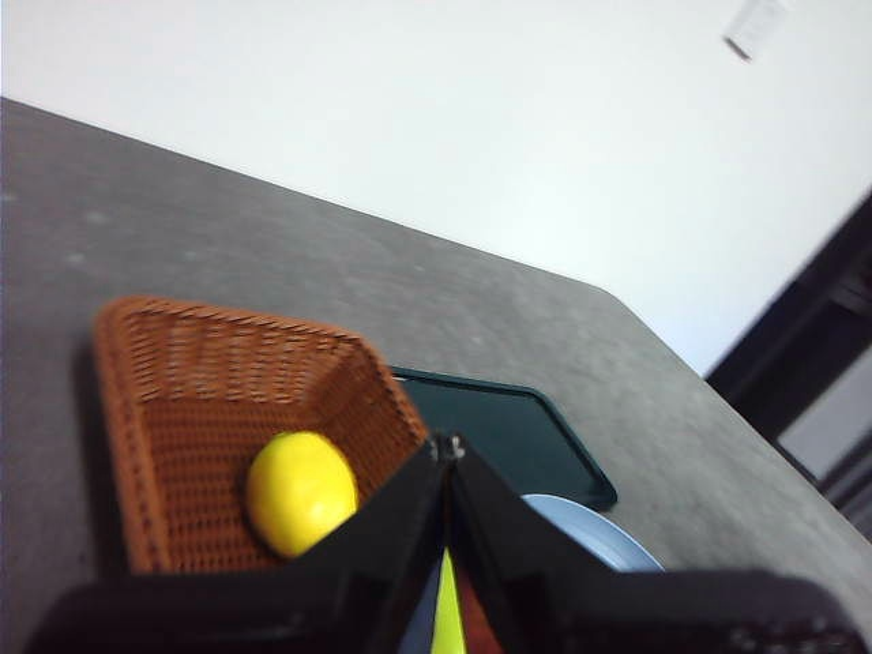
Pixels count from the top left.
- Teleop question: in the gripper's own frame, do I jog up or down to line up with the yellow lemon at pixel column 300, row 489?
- down
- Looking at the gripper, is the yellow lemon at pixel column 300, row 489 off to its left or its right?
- left
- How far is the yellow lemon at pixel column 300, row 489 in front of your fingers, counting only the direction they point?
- 15.7 centimetres
